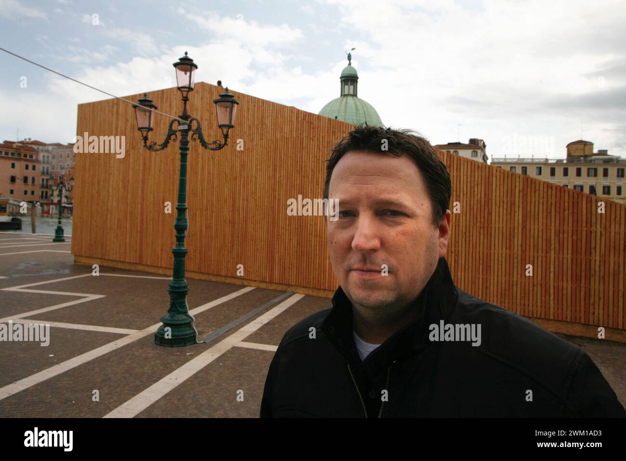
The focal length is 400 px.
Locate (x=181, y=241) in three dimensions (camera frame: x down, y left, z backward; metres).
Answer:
(0.22, 2.60, -7.95)

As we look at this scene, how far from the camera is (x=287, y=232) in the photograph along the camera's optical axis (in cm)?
1309

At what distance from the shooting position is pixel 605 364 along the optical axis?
24.8 feet

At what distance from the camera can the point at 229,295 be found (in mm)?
12445

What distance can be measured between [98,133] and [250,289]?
10.4 m

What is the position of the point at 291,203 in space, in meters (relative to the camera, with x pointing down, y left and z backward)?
(-0.88, 0.70, -13.01)

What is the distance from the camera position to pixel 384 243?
1.37m

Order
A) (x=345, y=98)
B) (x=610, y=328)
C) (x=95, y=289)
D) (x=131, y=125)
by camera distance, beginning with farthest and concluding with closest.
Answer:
(x=345, y=98) > (x=131, y=125) > (x=95, y=289) > (x=610, y=328)

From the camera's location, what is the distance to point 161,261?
15867 millimetres

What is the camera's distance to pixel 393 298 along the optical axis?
1365 mm

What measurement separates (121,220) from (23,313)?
7842 millimetres

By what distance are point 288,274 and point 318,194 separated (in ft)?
9.16

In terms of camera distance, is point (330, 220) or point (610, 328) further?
point (610, 328)

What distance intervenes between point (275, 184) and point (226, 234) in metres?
2.67

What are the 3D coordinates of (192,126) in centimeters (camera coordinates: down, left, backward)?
(-404, 465, -1553)

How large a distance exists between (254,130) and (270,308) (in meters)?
6.26

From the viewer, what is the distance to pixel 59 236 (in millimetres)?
26359

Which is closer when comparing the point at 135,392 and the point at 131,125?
the point at 135,392

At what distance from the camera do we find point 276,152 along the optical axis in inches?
523

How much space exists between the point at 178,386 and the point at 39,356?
115 inches

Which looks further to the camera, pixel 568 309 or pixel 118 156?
pixel 118 156

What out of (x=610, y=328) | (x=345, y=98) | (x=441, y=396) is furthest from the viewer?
(x=345, y=98)

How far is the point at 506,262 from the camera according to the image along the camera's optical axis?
1003 centimetres
